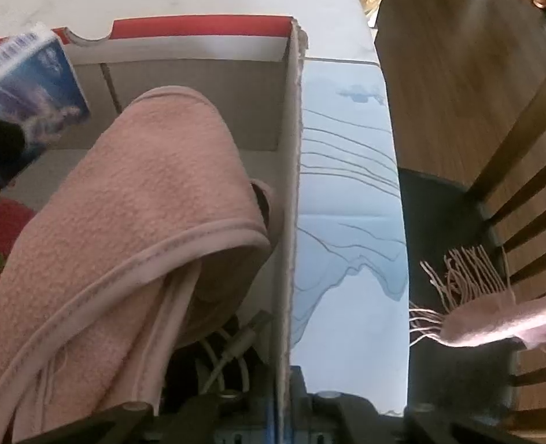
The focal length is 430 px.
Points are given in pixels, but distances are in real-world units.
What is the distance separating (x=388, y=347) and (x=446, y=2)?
1.936 meters

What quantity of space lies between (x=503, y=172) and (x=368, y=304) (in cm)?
47.5

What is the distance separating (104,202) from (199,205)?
0.031m

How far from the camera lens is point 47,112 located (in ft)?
0.555

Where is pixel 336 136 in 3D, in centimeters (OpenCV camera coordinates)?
(4.4, -5.9, 29.2)

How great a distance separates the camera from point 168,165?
144 millimetres

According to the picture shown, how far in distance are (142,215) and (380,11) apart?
5.691ft

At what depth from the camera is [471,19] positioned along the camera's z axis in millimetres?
1606

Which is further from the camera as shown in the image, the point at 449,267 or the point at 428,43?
the point at 428,43

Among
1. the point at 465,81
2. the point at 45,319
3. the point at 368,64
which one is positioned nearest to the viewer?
the point at 45,319

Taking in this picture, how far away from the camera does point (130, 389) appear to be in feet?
0.380

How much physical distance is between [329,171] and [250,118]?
64 millimetres

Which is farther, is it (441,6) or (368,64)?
(441,6)

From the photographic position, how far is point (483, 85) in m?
1.386

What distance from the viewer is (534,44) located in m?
1.579

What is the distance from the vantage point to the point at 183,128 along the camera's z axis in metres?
0.159

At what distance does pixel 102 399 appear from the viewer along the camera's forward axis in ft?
0.383

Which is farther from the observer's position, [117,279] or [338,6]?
[338,6]

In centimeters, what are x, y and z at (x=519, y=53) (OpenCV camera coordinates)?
(103.6, -75.3, 152.4)

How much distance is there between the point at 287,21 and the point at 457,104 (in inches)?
52.07

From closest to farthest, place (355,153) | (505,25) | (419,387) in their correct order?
1. (355,153)
2. (419,387)
3. (505,25)

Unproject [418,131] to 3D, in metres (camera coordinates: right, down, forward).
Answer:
(0.444, -0.287, 1.255)

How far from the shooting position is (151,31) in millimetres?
196
